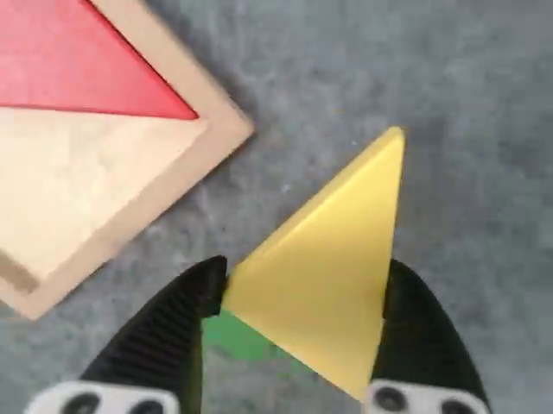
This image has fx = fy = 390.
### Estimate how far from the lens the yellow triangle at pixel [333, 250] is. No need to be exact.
Approximately 11cm.

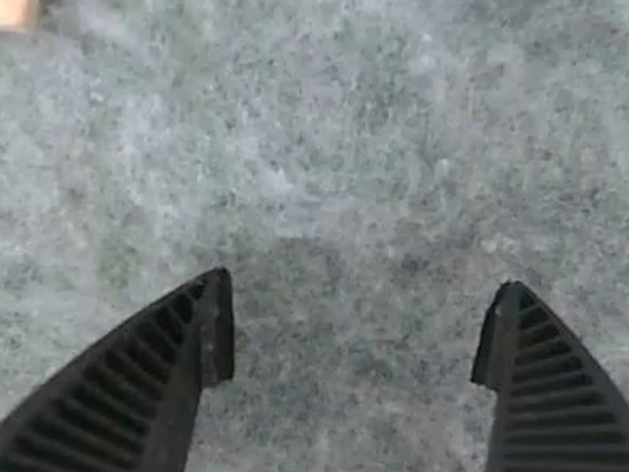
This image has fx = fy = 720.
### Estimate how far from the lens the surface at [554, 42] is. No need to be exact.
Approximately 13cm.

